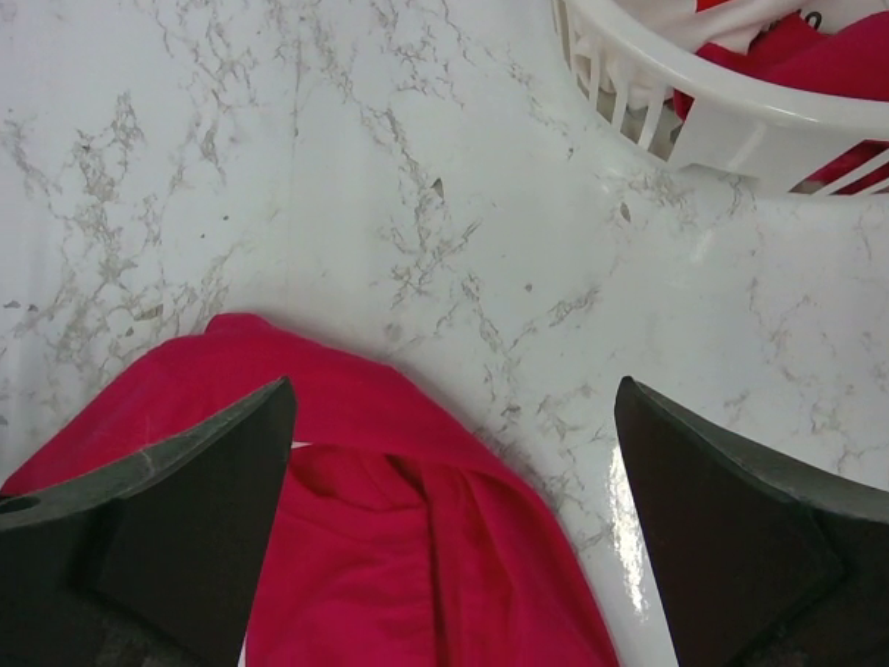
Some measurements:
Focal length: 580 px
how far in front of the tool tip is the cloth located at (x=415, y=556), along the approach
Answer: 4 cm
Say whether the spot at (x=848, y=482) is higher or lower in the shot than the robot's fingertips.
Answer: lower
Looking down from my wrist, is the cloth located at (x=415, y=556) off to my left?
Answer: yep
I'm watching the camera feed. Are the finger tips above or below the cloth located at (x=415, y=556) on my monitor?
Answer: above
